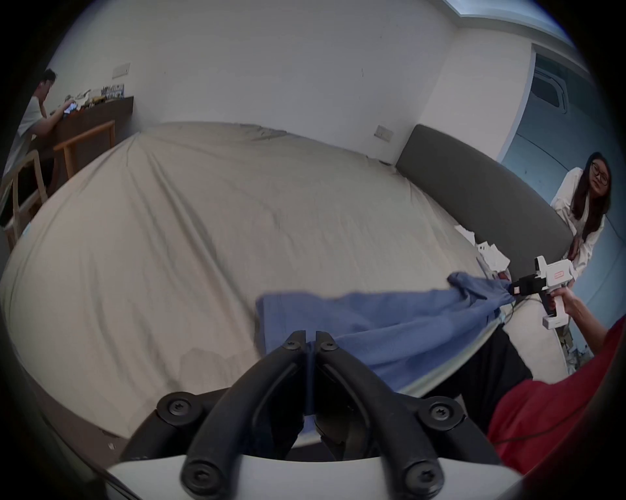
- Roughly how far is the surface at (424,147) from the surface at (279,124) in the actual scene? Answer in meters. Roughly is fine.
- Just about 1.14 meters.
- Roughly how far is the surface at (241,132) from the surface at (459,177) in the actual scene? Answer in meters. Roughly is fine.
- Just about 1.39 meters.
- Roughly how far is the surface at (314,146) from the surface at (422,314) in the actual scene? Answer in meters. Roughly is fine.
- Just about 1.07 meters.
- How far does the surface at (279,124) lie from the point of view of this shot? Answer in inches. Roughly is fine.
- Around 44 inches.
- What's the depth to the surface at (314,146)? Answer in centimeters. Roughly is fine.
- Looks like 102 centimeters.
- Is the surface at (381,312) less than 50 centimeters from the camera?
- yes
